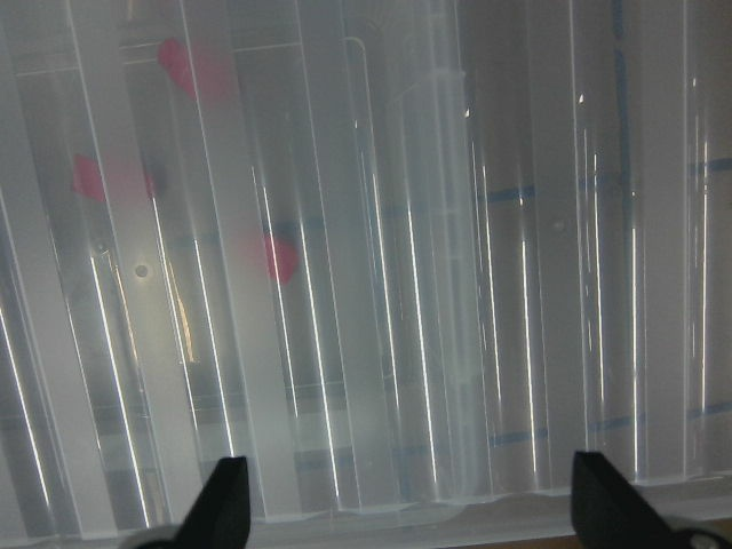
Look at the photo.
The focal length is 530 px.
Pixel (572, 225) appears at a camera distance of 49.1 centimeters.
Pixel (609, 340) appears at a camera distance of 51.2 centimeters.
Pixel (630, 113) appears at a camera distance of 47.4 centimeters.
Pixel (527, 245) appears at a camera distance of 49.4 centimeters.
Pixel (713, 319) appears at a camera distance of 51.1 centimeters.
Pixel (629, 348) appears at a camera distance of 51.4 centimeters.
